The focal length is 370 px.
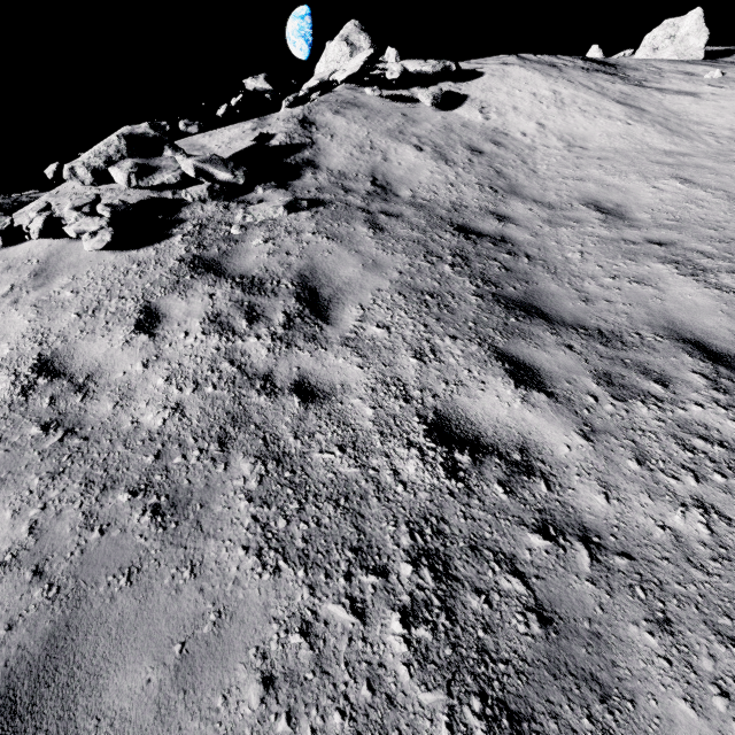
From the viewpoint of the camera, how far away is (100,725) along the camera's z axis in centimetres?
172

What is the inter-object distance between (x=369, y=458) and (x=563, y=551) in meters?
1.42

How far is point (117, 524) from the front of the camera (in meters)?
2.52

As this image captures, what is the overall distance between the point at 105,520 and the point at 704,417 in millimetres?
4695

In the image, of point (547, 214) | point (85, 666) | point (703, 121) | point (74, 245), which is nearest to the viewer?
point (85, 666)

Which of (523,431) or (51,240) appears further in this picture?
(51,240)

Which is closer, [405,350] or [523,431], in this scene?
[523,431]

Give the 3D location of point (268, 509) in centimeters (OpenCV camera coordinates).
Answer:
(-70, 100, 258)

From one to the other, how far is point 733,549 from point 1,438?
5535mm

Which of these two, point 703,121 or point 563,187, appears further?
point 703,121

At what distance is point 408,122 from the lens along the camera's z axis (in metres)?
9.88

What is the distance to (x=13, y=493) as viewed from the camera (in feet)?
8.96

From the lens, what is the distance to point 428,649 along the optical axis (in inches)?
75.7

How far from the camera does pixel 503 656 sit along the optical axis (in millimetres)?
1894

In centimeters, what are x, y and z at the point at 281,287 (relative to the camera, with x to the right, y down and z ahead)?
(-108, -100, 462)

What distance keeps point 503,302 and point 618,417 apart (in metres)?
1.82

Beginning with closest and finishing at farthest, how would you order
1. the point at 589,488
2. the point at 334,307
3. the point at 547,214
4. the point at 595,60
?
the point at 589,488
the point at 334,307
the point at 547,214
the point at 595,60

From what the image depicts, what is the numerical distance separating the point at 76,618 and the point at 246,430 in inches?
59.7

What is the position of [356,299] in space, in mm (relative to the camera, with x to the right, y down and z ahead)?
(-129, -811, 4359)

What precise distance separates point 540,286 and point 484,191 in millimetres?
3506

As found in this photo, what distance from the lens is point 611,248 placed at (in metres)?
5.55

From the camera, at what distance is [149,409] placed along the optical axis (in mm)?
3377

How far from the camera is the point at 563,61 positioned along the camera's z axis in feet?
49.3
